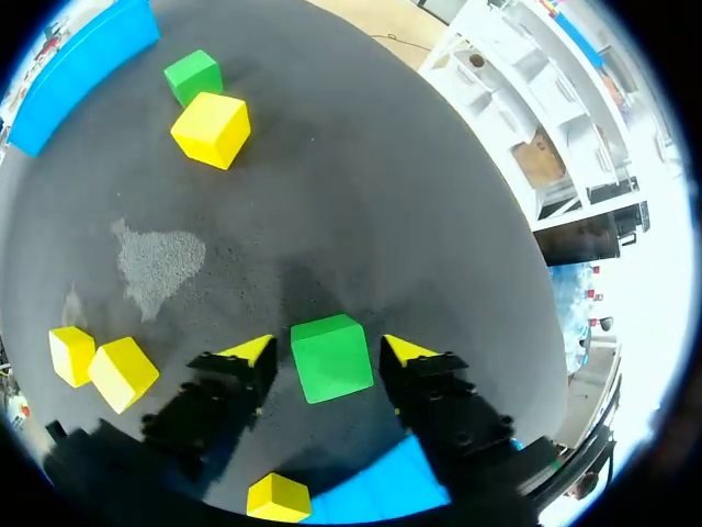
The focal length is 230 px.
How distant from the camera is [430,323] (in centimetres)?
12.6

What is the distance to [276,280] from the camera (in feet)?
0.369

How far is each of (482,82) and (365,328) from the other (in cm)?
127.9

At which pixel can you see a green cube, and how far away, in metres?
(331, 357), 0.085 metres

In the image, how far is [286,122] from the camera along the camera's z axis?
0.122 m

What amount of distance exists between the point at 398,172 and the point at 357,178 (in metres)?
0.028

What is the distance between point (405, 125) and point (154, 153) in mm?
171

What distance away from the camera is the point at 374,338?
4.68 inches

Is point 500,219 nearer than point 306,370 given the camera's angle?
No

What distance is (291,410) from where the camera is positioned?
106 mm

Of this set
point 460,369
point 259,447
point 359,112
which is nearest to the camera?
point 460,369

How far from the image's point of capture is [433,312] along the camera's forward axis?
0.127 meters

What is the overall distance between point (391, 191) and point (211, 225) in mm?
102

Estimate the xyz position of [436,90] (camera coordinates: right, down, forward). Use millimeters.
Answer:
(86, -144, 150)

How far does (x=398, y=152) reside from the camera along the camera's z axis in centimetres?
13.4

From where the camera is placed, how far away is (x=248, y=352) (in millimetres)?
82

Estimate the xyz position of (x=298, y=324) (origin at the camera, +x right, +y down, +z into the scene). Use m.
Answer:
(-0.019, 0.034, 0.112)

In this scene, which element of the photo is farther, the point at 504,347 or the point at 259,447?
the point at 504,347
